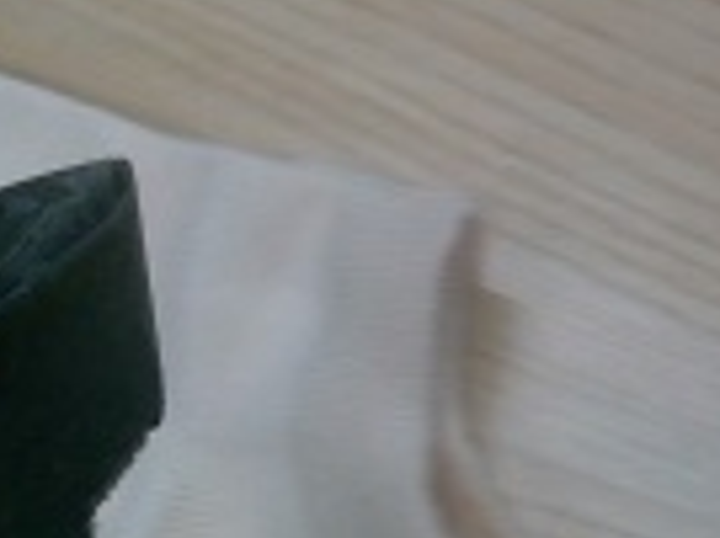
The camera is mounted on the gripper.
> Which is farther away in this picture, the spot at (701, 364) or the spot at (296, 247)?
A) the spot at (701, 364)
B) the spot at (296, 247)
B
> distance camera the spot at (568, 332)
A) 30.7 cm
B) 16.1 cm
B
> Need depth of the spot at (301, 316) from the camera.
A) 10.1 cm
B) 17.1 cm
C) 29.1 cm
B
> Give the depth of the spot at (360, 519) relative to the camera.
A) 10.1 cm
B) 15.5 cm
C) 23.7 cm
B
> What depth does the camera see the spot at (402, 215) at?
A) 17.5 cm
B) 6.4 cm
C) 10.6 cm
A
